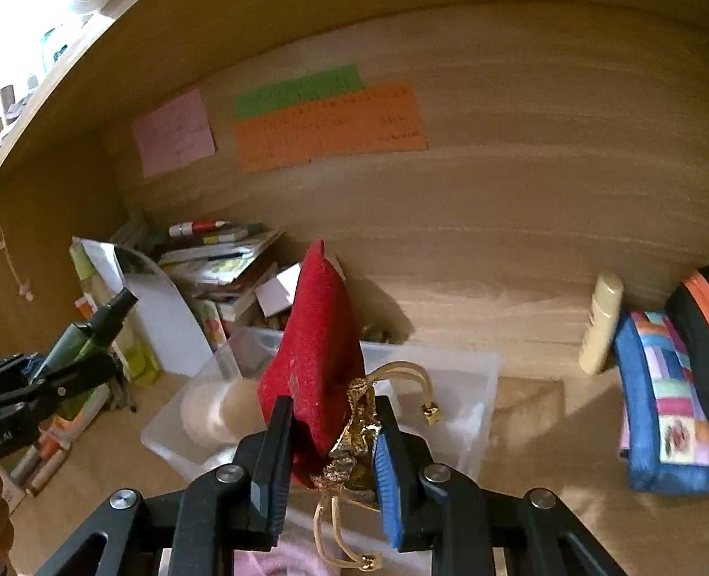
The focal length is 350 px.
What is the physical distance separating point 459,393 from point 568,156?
23.0 cm

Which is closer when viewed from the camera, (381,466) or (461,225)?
(381,466)

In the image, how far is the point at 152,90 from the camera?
293 mm

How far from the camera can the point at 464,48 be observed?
0.777ft

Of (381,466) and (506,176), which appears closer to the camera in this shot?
(381,466)

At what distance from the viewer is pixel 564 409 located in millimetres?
270

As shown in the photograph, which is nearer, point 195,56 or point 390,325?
point 195,56

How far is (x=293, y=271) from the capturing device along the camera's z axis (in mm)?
342

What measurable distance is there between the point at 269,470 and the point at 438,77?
1.016 ft

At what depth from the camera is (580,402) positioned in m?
0.271

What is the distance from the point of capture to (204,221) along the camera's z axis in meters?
0.408

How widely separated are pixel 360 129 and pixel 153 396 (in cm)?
40.7

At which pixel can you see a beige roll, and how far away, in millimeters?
(216,404), 248 millimeters

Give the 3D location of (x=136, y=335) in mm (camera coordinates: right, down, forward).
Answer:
(-295, 59, 407)

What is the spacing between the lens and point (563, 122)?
0.779 ft

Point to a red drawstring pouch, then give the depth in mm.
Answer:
(317,353), 110 mm

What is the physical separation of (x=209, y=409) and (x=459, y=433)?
0.697ft

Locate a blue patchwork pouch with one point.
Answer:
[669,416]

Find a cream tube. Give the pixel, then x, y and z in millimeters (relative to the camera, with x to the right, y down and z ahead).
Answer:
[601, 325], at (229, 28, 264)

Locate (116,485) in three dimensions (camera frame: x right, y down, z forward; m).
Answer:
(-0.254, 0.208, 0.267)

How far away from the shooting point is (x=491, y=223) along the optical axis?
0.315 metres
